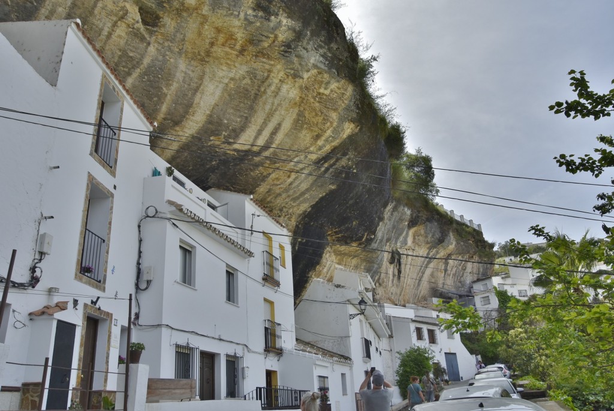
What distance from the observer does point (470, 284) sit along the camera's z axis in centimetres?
5156

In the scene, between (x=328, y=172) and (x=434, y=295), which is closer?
(x=328, y=172)

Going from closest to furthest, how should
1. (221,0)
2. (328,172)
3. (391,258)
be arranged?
(221,0)
(328,172)
(391,258)

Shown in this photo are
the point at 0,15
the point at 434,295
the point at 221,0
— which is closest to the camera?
the point at 0,15

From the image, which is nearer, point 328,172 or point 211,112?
point 211,112

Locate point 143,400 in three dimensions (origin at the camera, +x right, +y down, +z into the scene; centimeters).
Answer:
(-289, 345, 858)

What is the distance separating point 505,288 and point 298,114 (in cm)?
4636

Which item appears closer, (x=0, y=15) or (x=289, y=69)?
(x=0, y=15)

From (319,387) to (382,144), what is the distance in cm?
1115

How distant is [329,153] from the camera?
1958 centimetres

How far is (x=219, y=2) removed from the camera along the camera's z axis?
1361 centimetres

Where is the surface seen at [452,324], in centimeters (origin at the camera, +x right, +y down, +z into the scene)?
(191, 156, 637)

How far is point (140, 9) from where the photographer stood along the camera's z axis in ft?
42.6

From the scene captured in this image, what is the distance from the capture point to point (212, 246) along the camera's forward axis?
14766 millimetres

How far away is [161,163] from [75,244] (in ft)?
17.2

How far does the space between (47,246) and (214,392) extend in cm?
666

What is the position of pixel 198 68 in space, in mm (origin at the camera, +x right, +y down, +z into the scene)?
(-3285, -4127, 14633)

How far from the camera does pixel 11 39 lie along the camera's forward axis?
10336 millimetres

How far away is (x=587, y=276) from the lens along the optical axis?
19.9ft

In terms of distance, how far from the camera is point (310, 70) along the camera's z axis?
53.9ft

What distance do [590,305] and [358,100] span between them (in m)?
13.5

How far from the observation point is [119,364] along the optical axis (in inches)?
404

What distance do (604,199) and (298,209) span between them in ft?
53.6
